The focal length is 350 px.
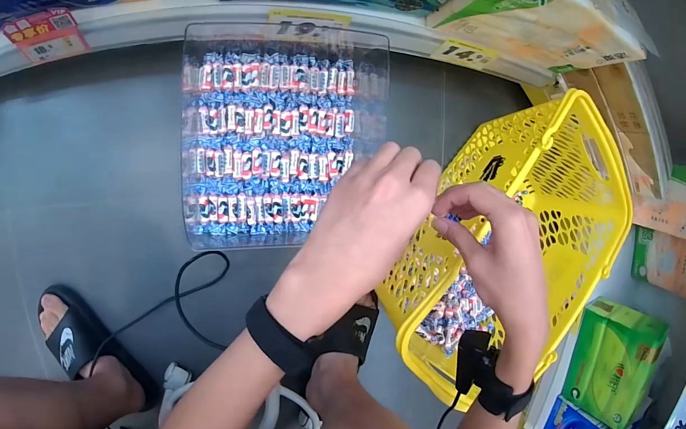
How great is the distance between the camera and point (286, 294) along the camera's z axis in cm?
24.2

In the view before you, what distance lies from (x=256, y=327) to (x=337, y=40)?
1.433ft

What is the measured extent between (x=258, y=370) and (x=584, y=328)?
0.73 metres

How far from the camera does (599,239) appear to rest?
51.3 centimetres

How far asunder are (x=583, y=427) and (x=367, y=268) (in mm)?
813

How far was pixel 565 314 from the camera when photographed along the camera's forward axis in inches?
19.35

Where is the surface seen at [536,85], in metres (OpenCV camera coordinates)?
(0.347, -0.240, 0.523)

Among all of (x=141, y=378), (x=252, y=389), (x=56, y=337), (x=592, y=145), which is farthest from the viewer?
(x=592, y=145)

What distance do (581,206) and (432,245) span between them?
0.37 metres

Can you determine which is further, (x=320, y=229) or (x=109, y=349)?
(x=109, y=349)

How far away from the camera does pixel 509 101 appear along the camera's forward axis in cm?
62.6

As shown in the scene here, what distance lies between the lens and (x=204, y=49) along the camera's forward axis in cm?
42.7

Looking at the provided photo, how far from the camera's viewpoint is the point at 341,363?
18.99 inches

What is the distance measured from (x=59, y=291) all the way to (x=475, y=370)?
0.63 m

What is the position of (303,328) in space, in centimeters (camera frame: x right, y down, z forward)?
(-2.8, 8.1, 23.7)

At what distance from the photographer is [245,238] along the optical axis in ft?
1.63

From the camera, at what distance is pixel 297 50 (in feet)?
1.53

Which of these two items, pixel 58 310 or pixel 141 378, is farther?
pixel 141 378

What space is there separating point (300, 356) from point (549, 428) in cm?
87.2

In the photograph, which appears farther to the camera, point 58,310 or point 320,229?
point 58,310

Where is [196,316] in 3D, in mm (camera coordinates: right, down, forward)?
(-243, 165, 520)

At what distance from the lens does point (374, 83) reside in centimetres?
53.1

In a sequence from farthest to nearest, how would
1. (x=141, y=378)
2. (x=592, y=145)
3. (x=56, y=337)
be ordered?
(x=592, y=145), (x=141, y=378), (x=56, y=337)
